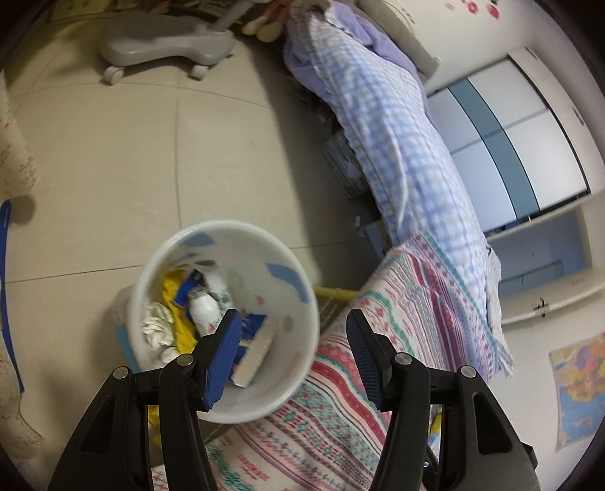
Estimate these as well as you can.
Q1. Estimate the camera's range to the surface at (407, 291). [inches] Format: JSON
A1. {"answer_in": 16.3}

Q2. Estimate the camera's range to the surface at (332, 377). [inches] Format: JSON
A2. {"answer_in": 9.8}

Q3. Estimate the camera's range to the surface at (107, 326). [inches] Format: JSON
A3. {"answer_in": 13.5}

